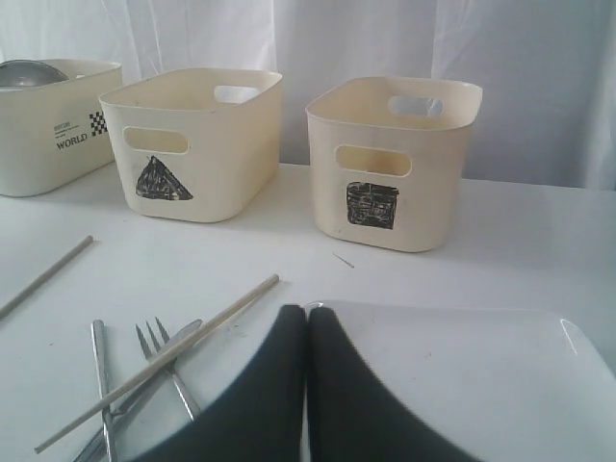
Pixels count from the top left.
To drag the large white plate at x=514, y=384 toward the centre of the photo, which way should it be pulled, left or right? Left.
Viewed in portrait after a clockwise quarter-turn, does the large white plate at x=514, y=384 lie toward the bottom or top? Bottom.
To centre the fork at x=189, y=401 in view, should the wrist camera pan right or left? Left.
